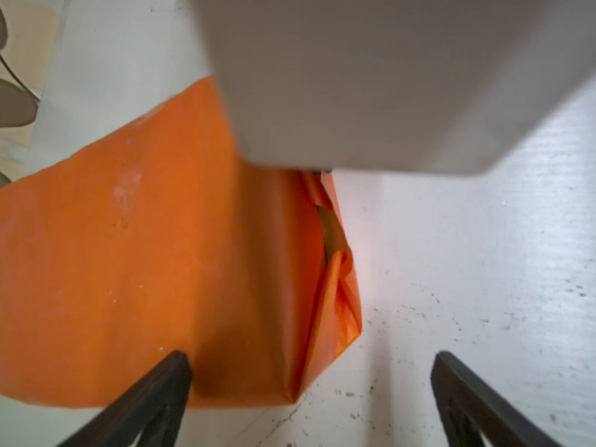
Point (360, 307) sits 14.8cm from the camera.
The distance from the camera to point (138, 94) is 29.3cm.
The distance of point (165, 192) from point (180, 202) is about 1.2cm.
Measured from the camera, point (165, 192) is 12.6cm away.
